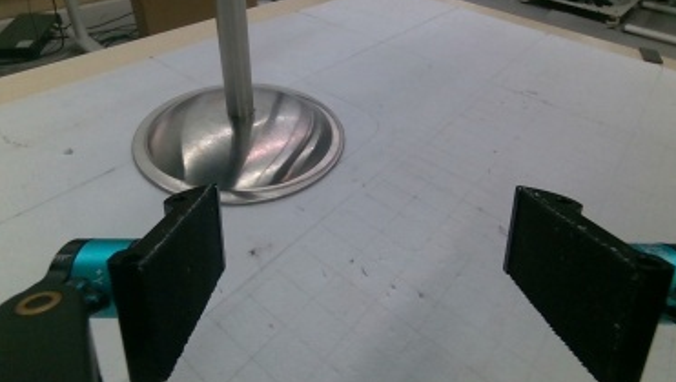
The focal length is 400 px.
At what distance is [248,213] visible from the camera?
0.763 feet

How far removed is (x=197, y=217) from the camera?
8.8cm

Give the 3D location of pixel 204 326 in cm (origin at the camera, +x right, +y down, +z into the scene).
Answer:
(-6.0, 6.1, 17.7)

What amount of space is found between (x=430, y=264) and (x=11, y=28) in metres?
2.363

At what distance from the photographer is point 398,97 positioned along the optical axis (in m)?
0.357

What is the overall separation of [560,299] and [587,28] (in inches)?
120.01

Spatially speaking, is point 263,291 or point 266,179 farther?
point 266,179

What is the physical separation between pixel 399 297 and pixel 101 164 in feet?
0.677

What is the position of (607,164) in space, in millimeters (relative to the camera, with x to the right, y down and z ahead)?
(206, -20, 307)

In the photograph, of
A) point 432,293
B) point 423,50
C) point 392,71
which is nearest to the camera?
point 432,293

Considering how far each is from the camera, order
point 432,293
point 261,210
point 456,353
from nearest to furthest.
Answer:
point 456,353 < point 432,293 < point 261,210

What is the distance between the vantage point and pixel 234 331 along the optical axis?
177 mm

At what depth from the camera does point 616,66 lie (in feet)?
1.511

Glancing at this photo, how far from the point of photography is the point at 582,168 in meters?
0.299

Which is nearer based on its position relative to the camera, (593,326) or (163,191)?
(593,326)

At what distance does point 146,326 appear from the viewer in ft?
0.223

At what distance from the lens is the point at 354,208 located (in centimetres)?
24.5

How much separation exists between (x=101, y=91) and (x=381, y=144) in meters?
0.235

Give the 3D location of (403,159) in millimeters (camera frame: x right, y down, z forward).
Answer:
(47, -23, 287)

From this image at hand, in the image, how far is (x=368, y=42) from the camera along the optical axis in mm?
450

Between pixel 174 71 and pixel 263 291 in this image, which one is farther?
pixel 174 71

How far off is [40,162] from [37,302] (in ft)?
0.782

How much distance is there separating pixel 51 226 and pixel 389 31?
1.342 ft
